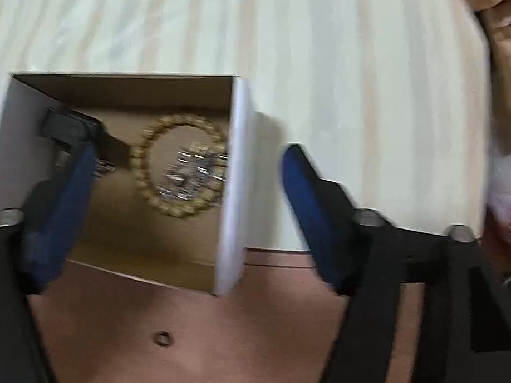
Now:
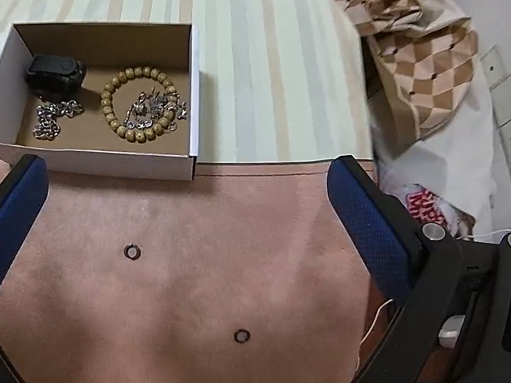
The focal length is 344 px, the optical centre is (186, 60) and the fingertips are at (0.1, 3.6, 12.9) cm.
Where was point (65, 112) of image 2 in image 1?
[90, 171]
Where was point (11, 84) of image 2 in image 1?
[25, 139]
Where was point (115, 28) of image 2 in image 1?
[140, 80]
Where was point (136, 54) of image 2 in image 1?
[177, 97]
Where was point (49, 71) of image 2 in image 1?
[56, 138]
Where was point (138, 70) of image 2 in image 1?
[180, 118]
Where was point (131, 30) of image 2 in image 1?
[160, 81]
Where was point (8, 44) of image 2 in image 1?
[10, 102]
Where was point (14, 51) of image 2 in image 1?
[19, 105]
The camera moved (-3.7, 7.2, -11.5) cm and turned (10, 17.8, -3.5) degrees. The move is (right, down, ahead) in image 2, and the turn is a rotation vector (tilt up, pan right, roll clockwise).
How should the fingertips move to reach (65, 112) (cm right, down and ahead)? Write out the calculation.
In image 1: (90, 171)
Lens distortion: small
With the camera's turn undone = (90, 171) rotated by (-10, -17.8, 3.5) degrees = (-67, 256)
Parallax in y = 256 - 112 = 144 px
Pixels from centre = 256 - 60 = 196 px
Depth = (focal length · move down - pixels from centre · move ahead) / parallax = (344 · 7.2 - 196 · (-11.5)) / 144 = (2476.8 - (-2254)) / 144 = 4730.8 / 144 = 32.9 cm
Right of the camera ≈ -12.2 cm
Down from the camera ≈ 5.2 cm
From the fingertips = (right, down, depth) - fingertips = (-12.2, 5.2, 32.9) - (0.1, 3.6, 12.9) = (-12.3, 1.6, 20.0) cm
If I closed now, would that point be between the fingertips? no
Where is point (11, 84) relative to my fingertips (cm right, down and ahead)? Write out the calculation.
In image 1: (25, 139)
Lens distortion: significant, but it mostly cancels in the depth
With the camera's turn undone = (25, 139) rotated by (-10, -17.8, 3.5) degrees = (-161, 218)
Parallax in x = -161 - 11 = -172 px
Pixels from centre = -161 - 186 = -347 px
Depth = (focal length · move right - pixels from centre · move ahead) / parallax = (344 · (-3.7) - (-347) · (-11.5)) / (-172) = (-1272.8 - 3990.5) / (-172) = -5263.3 / (-172) = 30.6 cm
Right of the camera ≈ -17.2 cm
Down from the camera ≈ 2.4 cm
From the fingertips = (right, down, depth) - fingertips = (-17.2, 2.4, 30.6) - (0.1, 3.6, 12.9) = (-17.3, -1.2, 17.7) cm
If I closed now, would that point be between the fingertips? no
